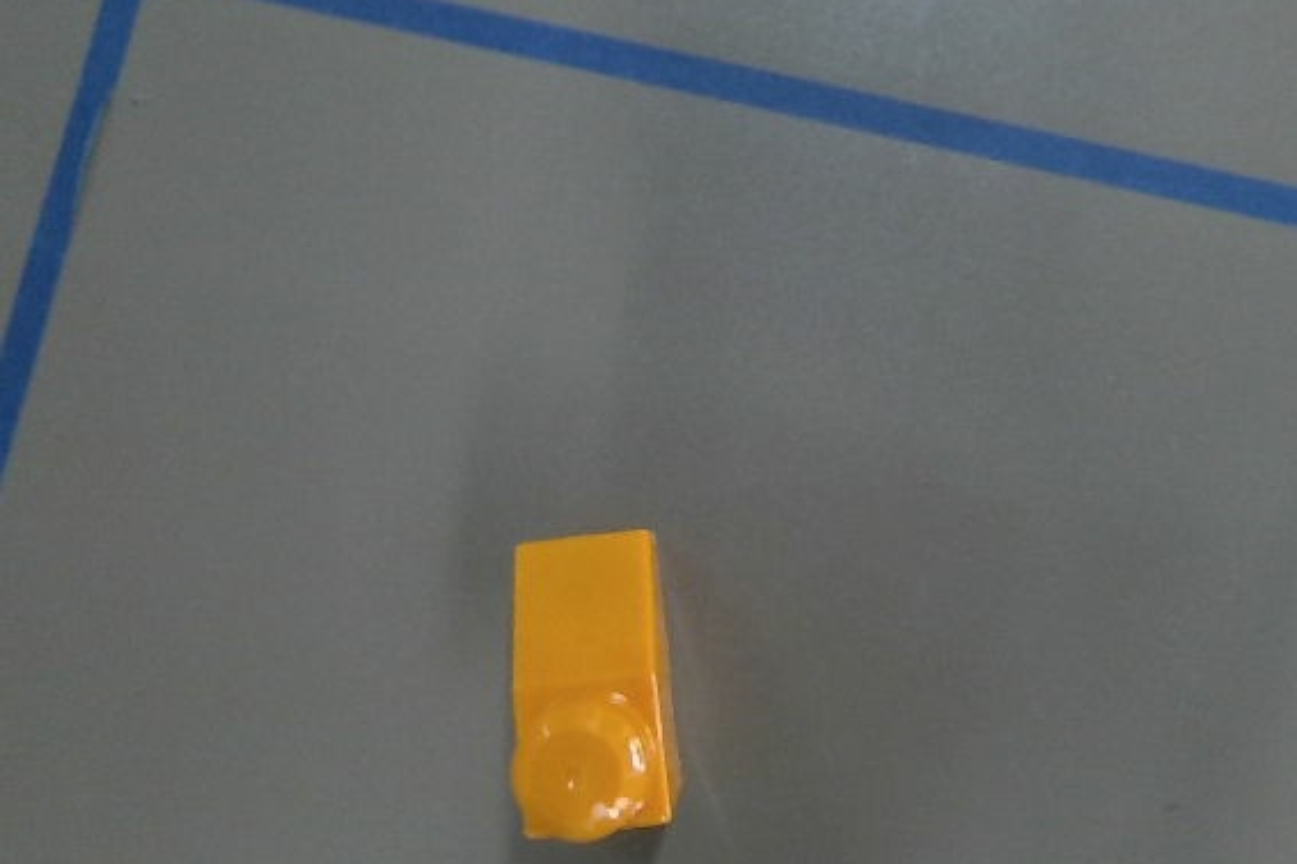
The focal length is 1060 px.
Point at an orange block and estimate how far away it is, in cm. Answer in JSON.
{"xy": [592, 768], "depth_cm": 20.4}
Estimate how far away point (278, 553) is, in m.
0.262
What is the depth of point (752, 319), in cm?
26.5
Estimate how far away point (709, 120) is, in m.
0.269
